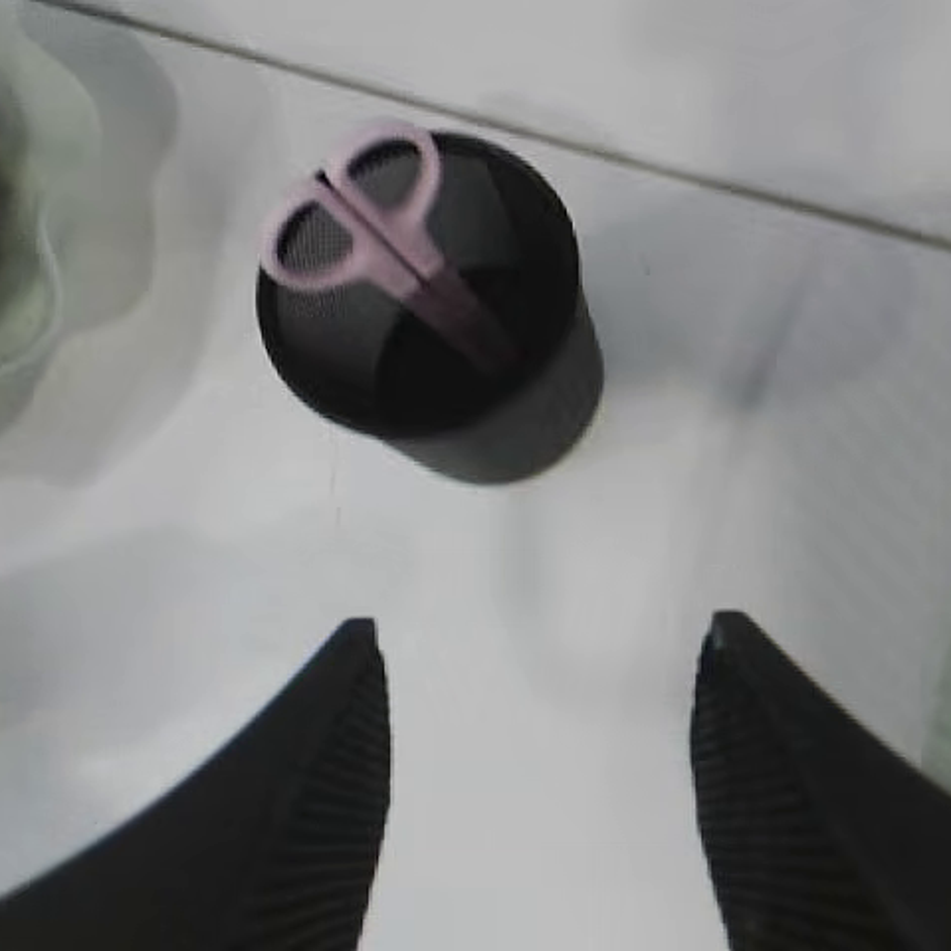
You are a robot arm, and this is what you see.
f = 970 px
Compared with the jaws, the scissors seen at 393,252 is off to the left.
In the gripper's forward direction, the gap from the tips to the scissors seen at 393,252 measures 0.159 m.
